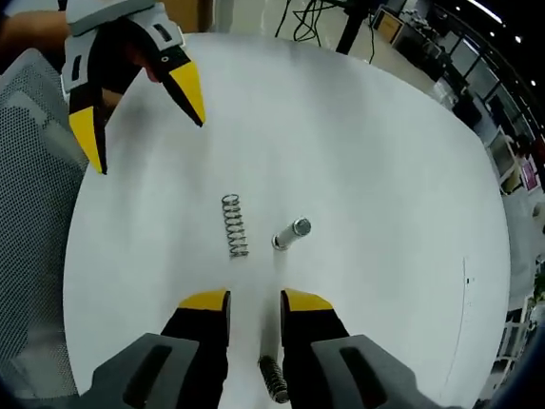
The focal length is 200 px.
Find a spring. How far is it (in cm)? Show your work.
Pixel: (231, 203)
Edges: (229, 194), (239, 256)
Apparent size = sqrt((239 - 229)^2 + (256 - 194)^2) = 63 px
Actual size ≈ 5.6 cm
Distance = focal length * actual size / apparent size = 200 * 5.6 / 63 = 17.8 cm
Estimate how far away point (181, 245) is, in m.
0.162
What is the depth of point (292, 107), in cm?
23.2
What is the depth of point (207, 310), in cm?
8.5
